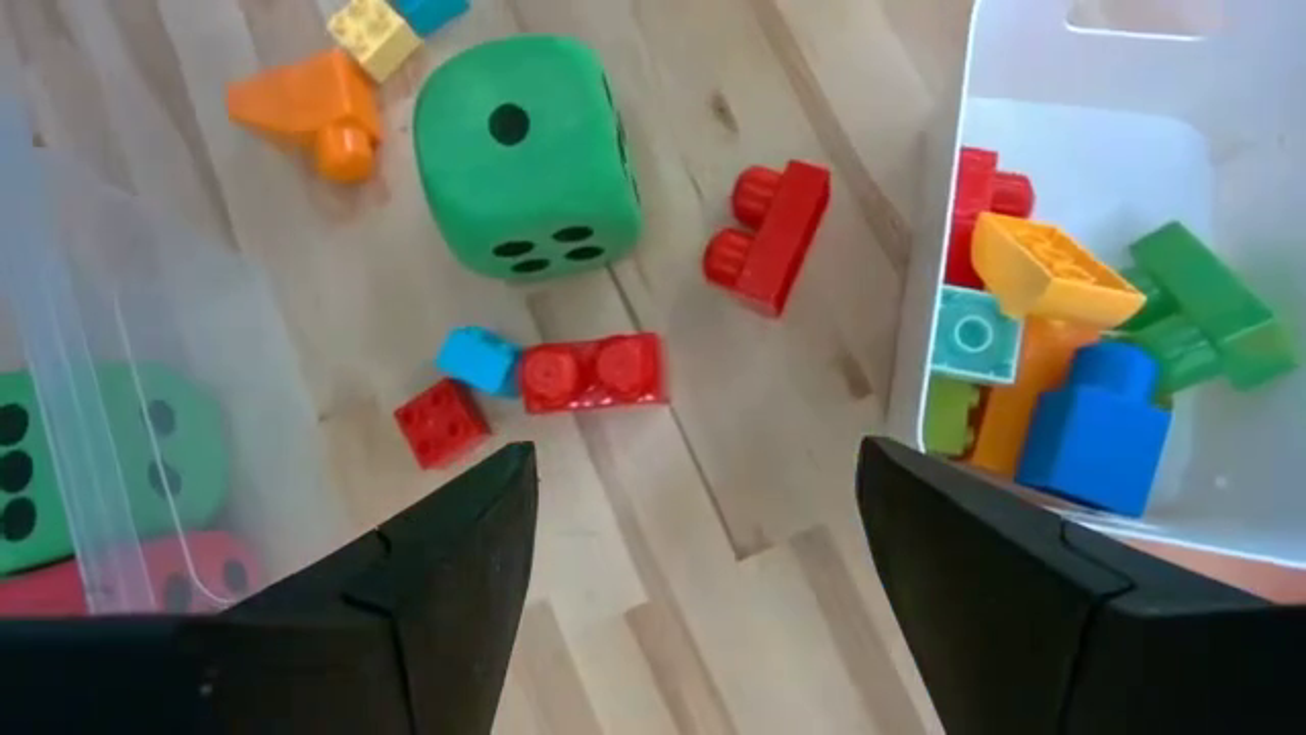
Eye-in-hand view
Operator: Before I do anything, I need to know how wide the small blue block near (476, 358) is. [cm] Digits only.
Robot: 3.6
Operator: Width across the small red block near (441, 421), please. [cm] Digits only.
Robot: 3.6
Operator: Report the depth value at the red two-stud block near (592, 376). [cm] Digits only.
Robot: 28.6
